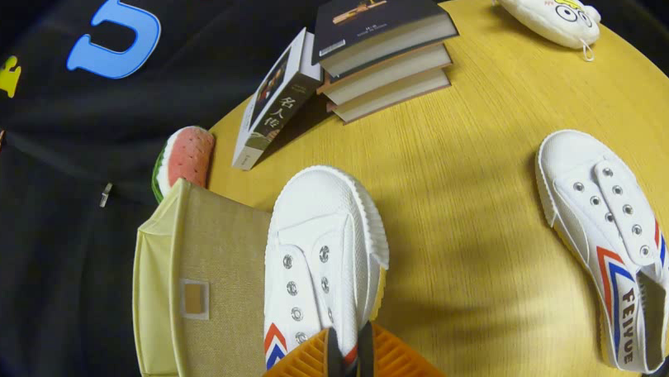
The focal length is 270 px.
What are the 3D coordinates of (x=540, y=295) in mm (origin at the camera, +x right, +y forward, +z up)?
(182, 170, -102)

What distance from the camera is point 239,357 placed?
0.664 ft

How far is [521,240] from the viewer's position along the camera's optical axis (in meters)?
0.20

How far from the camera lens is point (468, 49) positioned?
0.33 m

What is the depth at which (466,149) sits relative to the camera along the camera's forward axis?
0.892ft

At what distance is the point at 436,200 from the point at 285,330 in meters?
0.21

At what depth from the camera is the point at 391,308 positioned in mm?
252

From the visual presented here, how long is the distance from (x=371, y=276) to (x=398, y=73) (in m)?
0.29

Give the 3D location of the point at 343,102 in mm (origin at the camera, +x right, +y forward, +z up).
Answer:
(11, 357, 137)

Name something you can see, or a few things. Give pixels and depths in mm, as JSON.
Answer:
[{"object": "storage box", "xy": [201, 290], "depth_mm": 213}, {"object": "wooden table", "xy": [477, 187], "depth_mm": 249}, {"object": "leaning book", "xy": [275, 104], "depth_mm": 364}]

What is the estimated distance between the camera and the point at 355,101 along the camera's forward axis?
358 mm

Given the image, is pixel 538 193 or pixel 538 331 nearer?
pixel 538 331

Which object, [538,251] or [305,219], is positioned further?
[538,251]

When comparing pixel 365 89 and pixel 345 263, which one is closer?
pixel 345 263

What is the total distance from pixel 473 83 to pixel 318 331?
13.99 inches

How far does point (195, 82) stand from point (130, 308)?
1.00 metres

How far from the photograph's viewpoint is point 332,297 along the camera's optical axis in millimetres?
126

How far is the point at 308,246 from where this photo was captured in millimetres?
147
